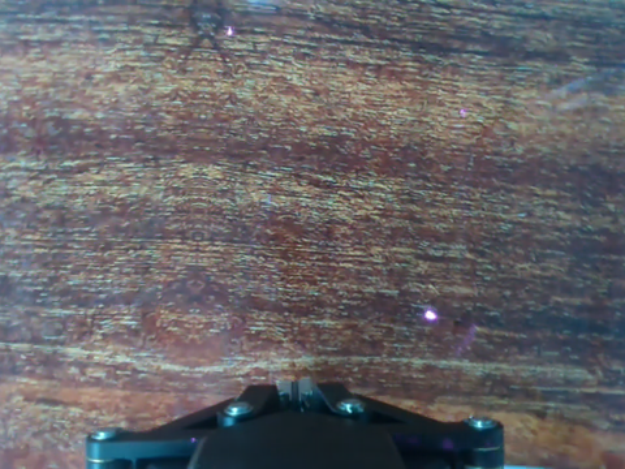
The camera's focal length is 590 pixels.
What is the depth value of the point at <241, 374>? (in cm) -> Approximately 27.2cm.
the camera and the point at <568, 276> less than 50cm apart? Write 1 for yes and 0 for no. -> 1
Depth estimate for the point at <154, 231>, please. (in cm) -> About 26.4cm.
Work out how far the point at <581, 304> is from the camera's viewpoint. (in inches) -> The depth is 10.9in.
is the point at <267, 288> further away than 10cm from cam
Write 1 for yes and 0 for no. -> 1
